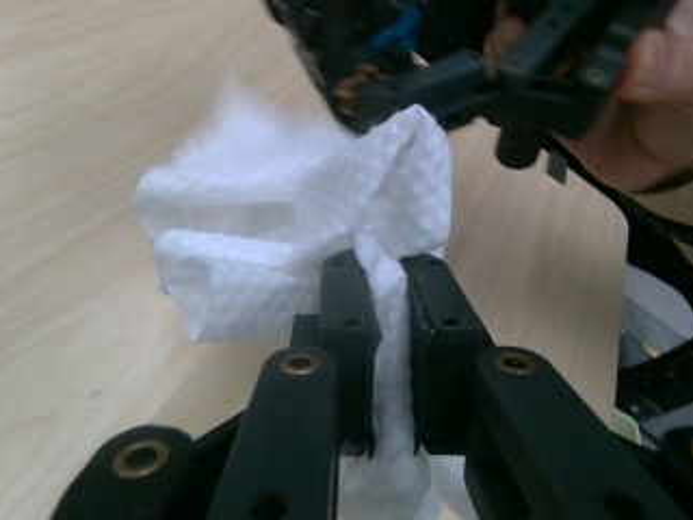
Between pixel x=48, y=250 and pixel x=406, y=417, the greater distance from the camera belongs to pixel x=48, y=250.
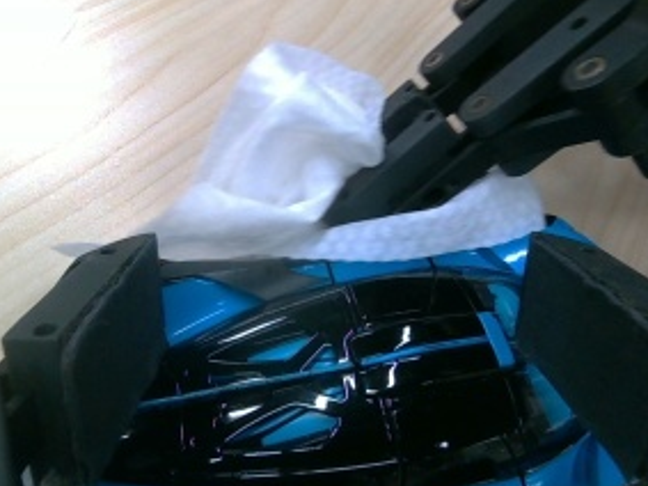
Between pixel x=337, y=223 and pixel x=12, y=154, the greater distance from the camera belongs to pixel x=12, y=154.
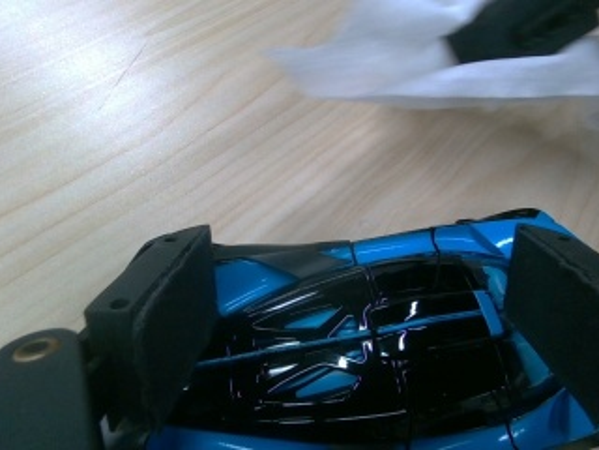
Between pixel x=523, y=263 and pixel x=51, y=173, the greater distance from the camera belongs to pixel x=51, y=173.
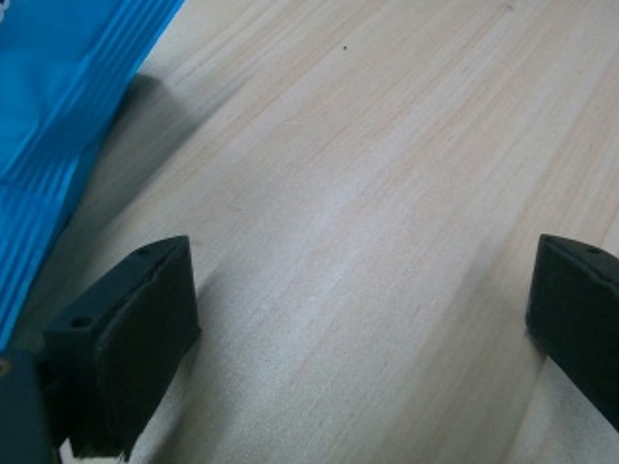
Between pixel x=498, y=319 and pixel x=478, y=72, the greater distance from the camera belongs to pixel x=478, y=72.
